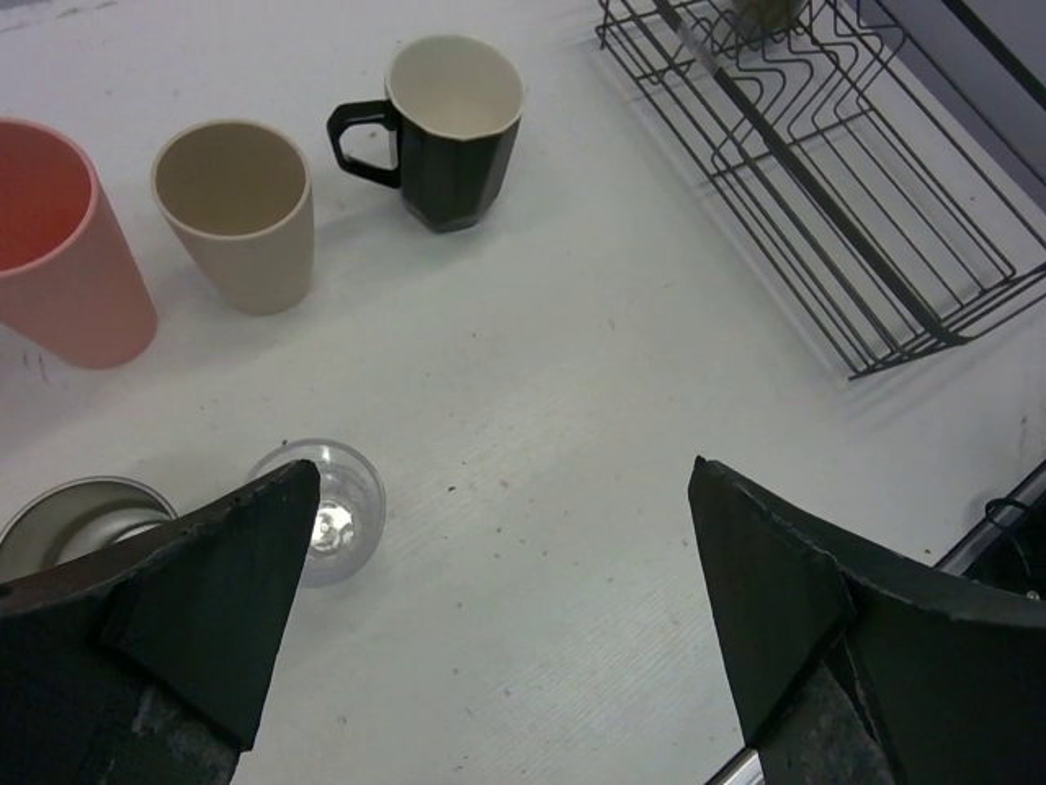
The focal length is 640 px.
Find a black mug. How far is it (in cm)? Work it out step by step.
Pixel: (451, 107)
Opposite edges: (393, 187), (488, 46)
Size in pixels = √((488 − 393)² + (187 − 46)²) = 170 px
Actual size ≈ 10.6 cm
Depth = focal length × actual size / size in pixels = 640 × 10.6 / 170 = 39.9 cm
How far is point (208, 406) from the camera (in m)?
0.39
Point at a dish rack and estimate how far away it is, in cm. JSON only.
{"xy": [899, 236], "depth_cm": 55.2}
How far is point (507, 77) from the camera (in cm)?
38.7
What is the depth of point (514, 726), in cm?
36.1
